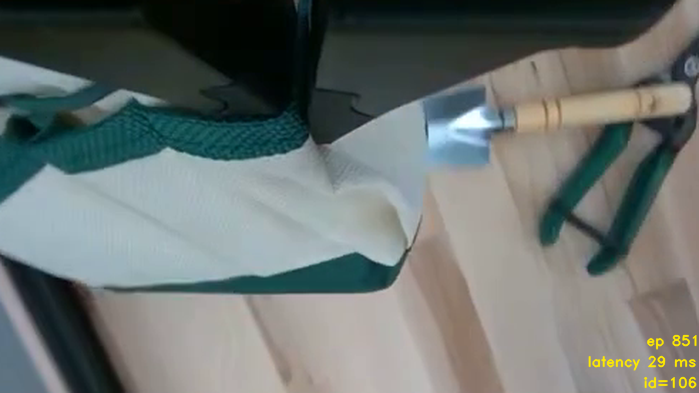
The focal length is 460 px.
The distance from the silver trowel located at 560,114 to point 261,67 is 22.8cm.
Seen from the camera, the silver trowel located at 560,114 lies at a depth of 25.6cm.
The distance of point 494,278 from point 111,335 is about 24.2cm.
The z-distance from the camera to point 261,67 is 7.2cm.
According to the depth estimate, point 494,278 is 28.6cm from the camera.
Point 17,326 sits 28.4cm from the camera.
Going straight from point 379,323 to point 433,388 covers 5.6cm.
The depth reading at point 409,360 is 29.2cm.
